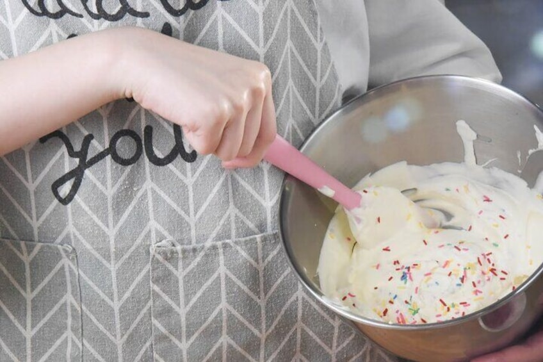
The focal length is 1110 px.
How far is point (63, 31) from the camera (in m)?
0.71
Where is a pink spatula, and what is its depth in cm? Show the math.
Pixel: (310, 173)
Edge pixels: (270, 146), (358, 205)
Span in pixels = sqrt((358 - 270)**2 + (205 - 146)**2) = 106 px
Actual span ~ 7.0 cm
Distance from the camera = focal length * actual span / span in pixels = 1110 * 7.0 / 106 = 73.3 cm
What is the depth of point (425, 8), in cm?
82.3
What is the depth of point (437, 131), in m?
0.78
